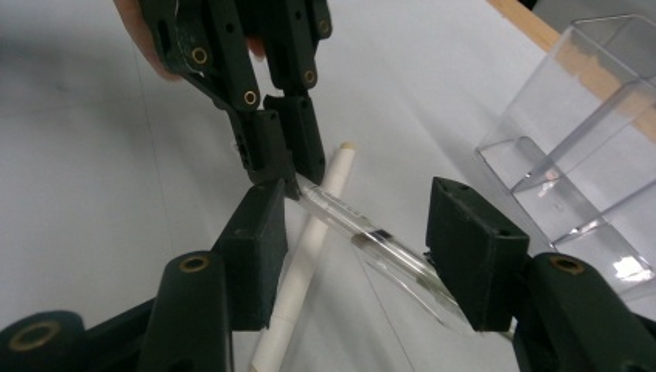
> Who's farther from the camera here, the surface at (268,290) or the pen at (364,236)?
pen at (364,236)
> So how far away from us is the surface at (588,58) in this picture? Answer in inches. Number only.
6.6
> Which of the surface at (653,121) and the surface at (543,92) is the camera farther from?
surface at (543,92)
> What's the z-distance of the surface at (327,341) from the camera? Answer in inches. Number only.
6.4
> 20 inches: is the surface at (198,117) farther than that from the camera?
no
